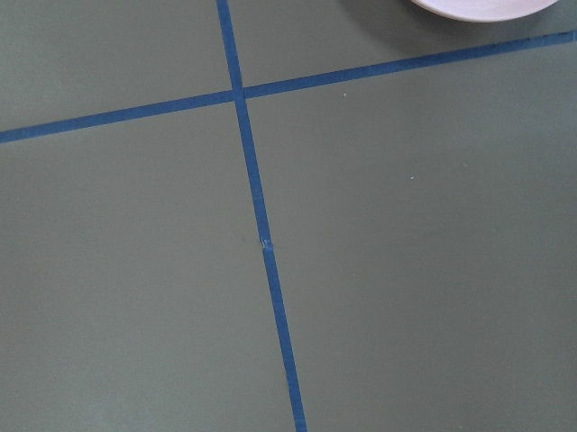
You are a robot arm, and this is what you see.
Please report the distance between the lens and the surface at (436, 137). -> Roughly 376mm from the viewpoint.
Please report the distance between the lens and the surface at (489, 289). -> Roughly 383mm from the viewpoint.
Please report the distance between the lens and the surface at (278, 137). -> Roughly 372mm from the viewpoint.
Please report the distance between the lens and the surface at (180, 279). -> Roughly 375mm from the viewpoint.
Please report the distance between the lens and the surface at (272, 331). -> Roughly 379mm from the viewpoint.
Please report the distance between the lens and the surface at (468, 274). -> Roughly 382mm from the viewpoint.
